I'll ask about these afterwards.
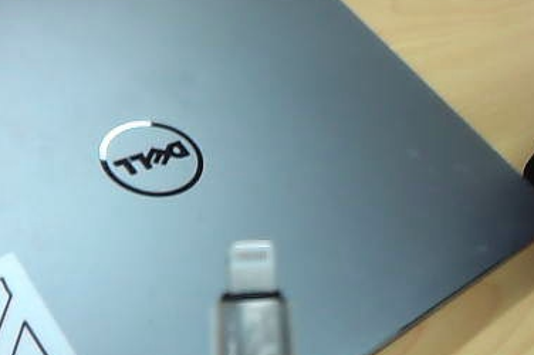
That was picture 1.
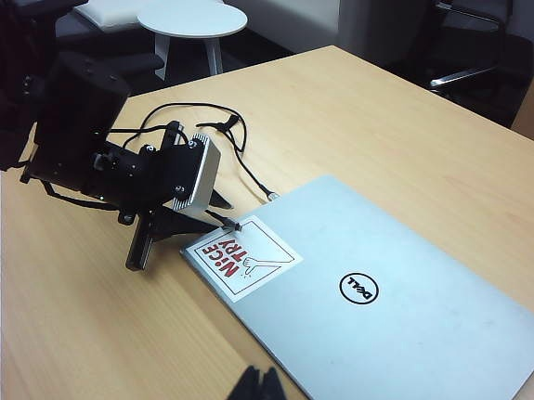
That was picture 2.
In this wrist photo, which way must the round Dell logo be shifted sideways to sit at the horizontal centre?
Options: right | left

left

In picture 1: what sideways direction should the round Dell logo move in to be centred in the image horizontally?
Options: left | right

right

